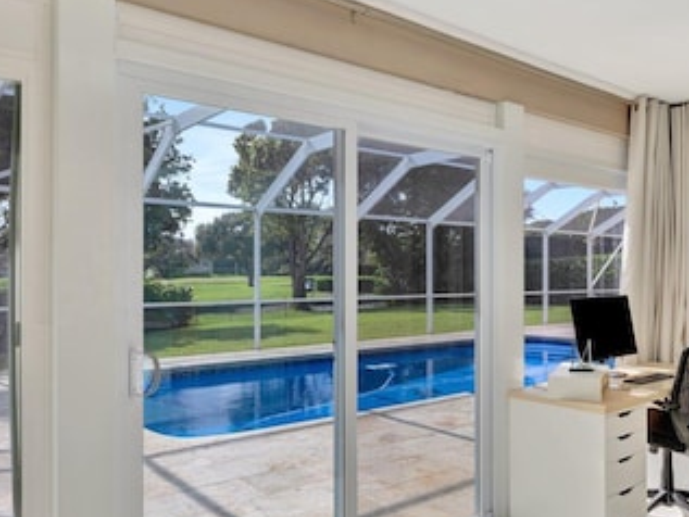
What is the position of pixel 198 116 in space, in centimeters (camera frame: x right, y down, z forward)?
(-54, -55, 270)

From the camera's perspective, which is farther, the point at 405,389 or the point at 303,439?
the point at 405,389

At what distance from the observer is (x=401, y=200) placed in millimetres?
3291

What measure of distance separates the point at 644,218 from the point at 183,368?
10.2 feet

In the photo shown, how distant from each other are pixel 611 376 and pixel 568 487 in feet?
2.77

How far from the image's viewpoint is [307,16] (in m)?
2.90

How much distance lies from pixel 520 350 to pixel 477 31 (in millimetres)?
1747

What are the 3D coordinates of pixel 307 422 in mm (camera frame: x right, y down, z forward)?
(-149, 758, 3026)

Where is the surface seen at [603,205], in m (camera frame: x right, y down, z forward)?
(1.85, -0.38, 4.33)

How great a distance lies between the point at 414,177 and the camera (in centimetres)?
335

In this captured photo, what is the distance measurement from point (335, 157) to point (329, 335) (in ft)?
2.65

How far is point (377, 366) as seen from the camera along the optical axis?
318 centimetres

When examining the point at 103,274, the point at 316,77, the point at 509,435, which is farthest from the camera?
the point at 509,435

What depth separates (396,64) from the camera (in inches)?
124

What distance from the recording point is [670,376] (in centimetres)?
355

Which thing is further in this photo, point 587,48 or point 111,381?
point 587,48

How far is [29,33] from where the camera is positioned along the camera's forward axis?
2348 millimetres

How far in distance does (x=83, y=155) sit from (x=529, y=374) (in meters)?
2.70

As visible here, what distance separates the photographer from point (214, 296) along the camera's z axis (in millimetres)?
2717

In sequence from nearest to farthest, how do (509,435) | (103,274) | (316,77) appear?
1. (103,274)
2. (316,77)
3. (509,435)

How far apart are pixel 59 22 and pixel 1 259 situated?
788 millimetres

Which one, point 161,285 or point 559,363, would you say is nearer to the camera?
point 161,285

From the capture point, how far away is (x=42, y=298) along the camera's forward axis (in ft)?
7.69
